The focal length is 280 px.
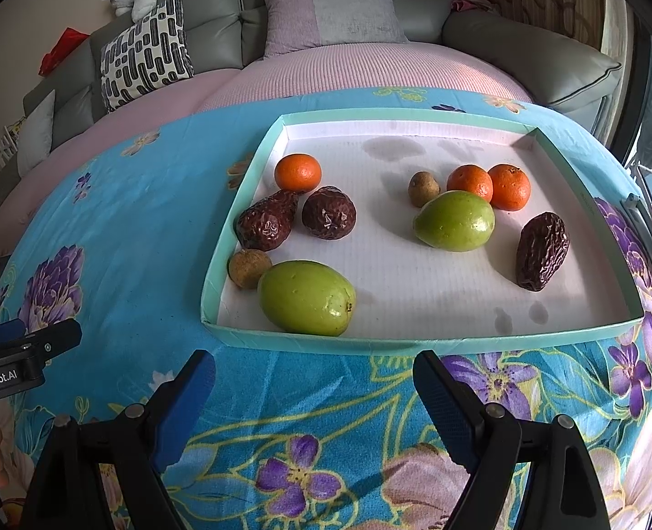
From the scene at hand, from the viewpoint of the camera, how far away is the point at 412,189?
0.637 feet

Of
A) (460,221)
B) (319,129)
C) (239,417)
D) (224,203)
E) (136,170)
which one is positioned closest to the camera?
(239,417)

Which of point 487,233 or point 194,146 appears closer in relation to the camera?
point 487,233

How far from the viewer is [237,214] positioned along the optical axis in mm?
188

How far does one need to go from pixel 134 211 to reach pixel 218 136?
0.150m

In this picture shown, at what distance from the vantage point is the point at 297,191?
0.678ft

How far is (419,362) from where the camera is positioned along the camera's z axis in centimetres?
10.3

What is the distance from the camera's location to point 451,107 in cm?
31.1

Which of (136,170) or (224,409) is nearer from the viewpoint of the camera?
(224,409)

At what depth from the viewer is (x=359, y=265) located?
17.6 centimetres

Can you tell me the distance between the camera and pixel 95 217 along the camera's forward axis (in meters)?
0.272

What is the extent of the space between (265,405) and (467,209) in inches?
6.22

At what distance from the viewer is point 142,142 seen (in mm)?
382

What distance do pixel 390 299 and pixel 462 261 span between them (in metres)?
0.057

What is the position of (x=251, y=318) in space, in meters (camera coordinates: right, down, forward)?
(-0.045, 0.032, 0.162)

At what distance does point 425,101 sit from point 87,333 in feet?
1.549

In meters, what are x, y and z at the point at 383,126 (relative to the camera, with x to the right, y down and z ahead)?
(0.060, -0.144, 0.260)

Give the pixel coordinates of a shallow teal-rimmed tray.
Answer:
(423, 339)
